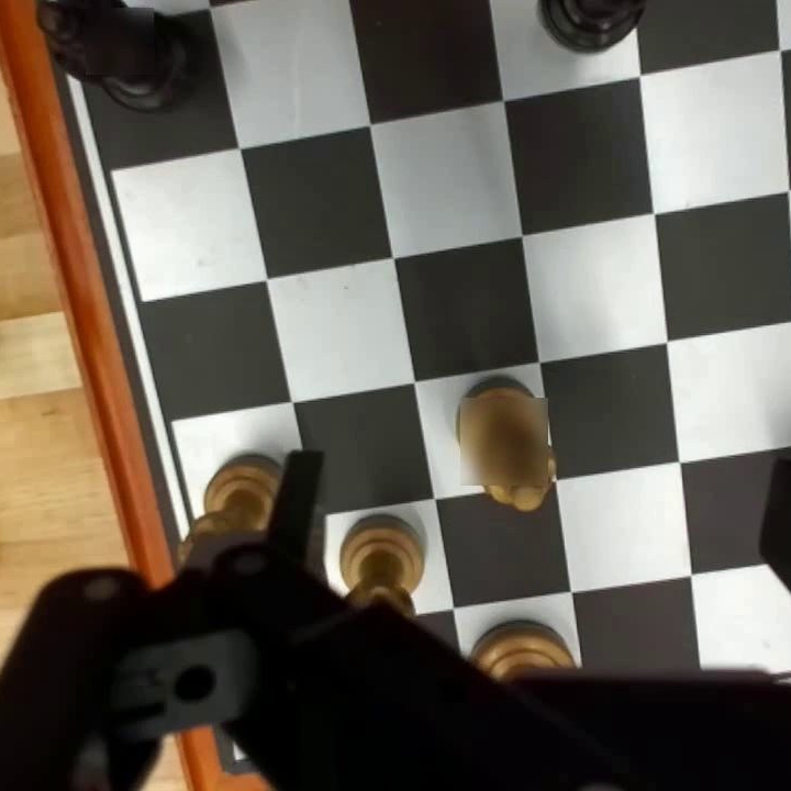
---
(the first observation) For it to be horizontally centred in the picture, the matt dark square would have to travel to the left.
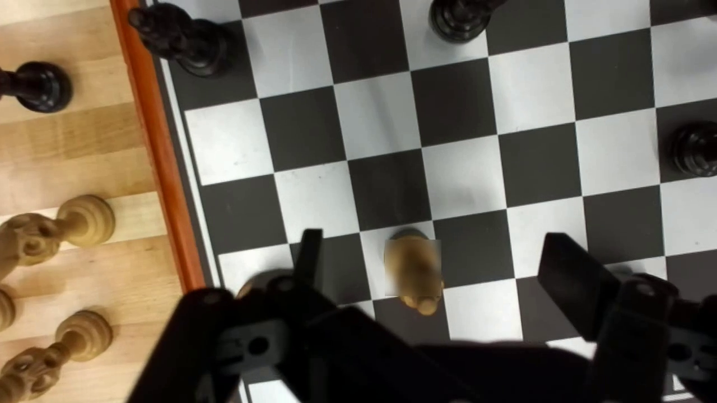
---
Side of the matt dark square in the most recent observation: right.
